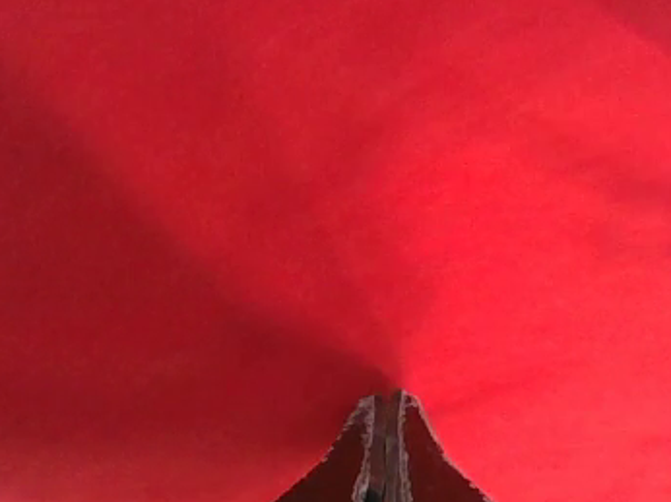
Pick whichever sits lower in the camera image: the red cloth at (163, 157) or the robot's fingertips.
The robot's fingertips
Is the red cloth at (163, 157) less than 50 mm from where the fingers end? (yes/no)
No
